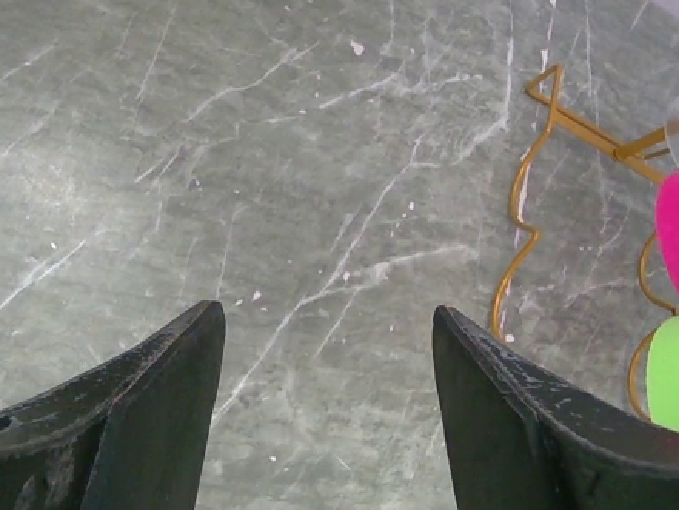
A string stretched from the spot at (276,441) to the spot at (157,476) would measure 11.2 inches.
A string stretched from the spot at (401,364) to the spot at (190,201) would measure 7.2 inches.
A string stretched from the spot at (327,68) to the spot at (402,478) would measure 11.9 inches.
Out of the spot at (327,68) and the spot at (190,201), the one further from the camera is the spot at (327,68).
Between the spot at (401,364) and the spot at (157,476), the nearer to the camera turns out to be the spot at (157,476).
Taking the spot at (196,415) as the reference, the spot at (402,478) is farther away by 10.9 inches.
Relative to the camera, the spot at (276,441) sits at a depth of 14.7 inches.
